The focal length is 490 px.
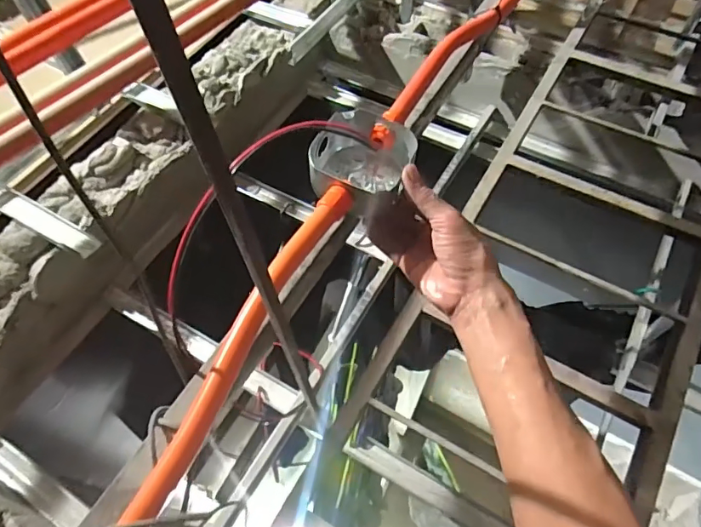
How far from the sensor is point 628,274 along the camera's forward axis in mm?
1459

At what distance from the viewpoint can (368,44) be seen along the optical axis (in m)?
1.52

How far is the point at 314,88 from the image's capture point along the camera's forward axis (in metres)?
1.62

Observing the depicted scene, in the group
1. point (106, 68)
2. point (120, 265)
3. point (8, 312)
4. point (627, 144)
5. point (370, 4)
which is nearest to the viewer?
point (106, 68)

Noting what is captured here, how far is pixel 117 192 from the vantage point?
1158mm

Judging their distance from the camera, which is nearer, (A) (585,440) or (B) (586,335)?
(A) (585,440)

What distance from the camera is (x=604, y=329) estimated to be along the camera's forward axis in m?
1.28

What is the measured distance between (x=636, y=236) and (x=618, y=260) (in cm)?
9.0

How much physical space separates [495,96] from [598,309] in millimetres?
649

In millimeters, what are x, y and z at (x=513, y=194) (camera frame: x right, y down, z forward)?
(561, -237, 1687)

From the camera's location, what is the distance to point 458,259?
42.2 cm

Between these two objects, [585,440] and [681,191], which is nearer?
[585,440]

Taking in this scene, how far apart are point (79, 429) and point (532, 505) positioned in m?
1.36

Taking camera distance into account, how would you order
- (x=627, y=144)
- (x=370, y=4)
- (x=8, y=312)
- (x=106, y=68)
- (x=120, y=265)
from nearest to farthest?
(x=106, y=68)
(x=8, y=312)
(x=120, y=265)
(x=627, y=144)
(x=370, y=4)

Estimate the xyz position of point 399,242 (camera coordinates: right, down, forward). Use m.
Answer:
(0.048, -0.021, 0.485)

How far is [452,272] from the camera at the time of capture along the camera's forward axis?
425 mm

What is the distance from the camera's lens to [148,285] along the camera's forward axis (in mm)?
1234

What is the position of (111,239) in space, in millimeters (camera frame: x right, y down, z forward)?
(-557, -55, 1144)

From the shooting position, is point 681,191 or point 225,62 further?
point 225,62

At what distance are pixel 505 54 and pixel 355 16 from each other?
48.7 cm

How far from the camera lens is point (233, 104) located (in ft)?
4.45

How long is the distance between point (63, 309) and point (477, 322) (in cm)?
100.9

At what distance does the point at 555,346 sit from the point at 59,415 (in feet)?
4.12
